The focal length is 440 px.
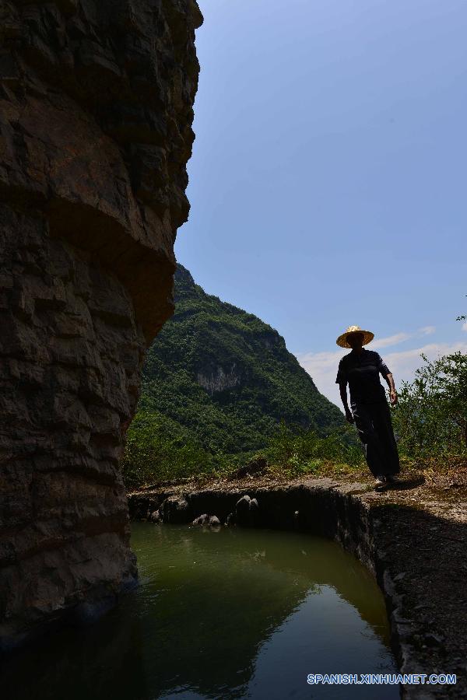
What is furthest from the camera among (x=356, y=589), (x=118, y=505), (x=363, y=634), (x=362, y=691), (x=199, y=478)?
(x=199, y=478)

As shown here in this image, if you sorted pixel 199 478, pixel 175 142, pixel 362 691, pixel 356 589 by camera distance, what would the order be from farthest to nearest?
pixel 199 478 > pixel 175 142 > pixel 356 589 > pixel 362 691

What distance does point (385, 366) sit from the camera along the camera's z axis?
587 cm

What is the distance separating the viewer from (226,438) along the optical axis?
165 feet

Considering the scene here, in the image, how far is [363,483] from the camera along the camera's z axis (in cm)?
639

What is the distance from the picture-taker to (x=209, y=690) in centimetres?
247

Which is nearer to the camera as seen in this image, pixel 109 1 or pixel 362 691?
pixel 362 691

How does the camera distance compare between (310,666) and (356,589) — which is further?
(356,589)

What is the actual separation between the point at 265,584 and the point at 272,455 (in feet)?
30.1

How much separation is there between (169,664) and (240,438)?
164 feet

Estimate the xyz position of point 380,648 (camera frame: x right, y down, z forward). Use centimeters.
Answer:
(92, 187, 273)

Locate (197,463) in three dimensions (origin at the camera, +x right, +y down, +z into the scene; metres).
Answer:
(-1.45, 4.55, 17.44)

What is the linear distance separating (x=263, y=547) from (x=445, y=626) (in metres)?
4.46

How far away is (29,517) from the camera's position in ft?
11.7

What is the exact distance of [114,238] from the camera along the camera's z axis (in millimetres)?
5062

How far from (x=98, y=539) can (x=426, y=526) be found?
306cm

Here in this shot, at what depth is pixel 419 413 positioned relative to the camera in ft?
31.8

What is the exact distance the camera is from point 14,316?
3.83 m

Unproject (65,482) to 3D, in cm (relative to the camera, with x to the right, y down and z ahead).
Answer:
(-153, 121, 399)

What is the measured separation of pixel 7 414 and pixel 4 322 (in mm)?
794

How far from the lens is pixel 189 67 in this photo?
720cm

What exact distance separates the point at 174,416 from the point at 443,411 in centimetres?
4936

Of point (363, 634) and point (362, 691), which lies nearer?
point (362, 691)
